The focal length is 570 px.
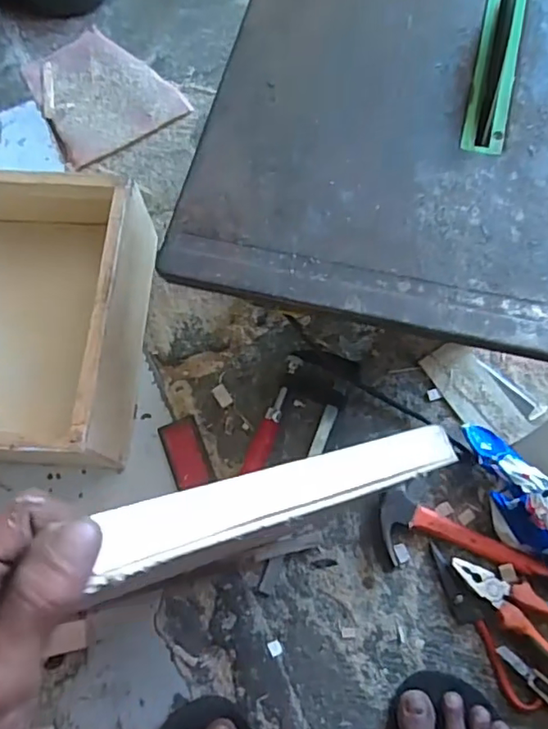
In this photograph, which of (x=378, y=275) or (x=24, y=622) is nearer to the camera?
(x=24, y=622)

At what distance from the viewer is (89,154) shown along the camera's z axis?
2.448 feet

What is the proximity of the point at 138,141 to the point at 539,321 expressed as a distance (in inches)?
22.84

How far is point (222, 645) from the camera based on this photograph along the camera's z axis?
1.847ft

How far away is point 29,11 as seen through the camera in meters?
0.833

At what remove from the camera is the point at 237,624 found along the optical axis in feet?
1.849

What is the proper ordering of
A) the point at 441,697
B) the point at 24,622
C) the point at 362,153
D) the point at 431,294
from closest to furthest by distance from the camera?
1. the point at 24,622
2. the point at 431,294
3. the point at 362,153
4. the point at 441,697

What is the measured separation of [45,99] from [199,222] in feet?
1.609

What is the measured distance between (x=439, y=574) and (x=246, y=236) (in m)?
0.380

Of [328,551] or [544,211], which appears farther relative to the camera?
[328,551]

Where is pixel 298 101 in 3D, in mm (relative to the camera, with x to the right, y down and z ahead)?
(20, -214, 459)

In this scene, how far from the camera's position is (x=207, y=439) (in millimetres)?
624

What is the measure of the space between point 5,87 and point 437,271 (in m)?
0.686

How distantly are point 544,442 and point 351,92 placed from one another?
1.258 feet

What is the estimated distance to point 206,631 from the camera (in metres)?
0.568

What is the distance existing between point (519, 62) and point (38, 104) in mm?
612

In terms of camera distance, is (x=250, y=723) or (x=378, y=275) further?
(x=250, y=723)

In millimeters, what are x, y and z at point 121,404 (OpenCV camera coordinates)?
(-153, 40, 581)

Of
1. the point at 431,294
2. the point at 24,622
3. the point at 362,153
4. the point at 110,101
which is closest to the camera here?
the point at 24,622

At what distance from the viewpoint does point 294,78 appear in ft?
1.526

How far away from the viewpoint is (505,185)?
1.373 feet

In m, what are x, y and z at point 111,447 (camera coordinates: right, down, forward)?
(-0.159, 0.082, 0.567)

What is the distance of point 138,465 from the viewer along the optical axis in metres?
0.616
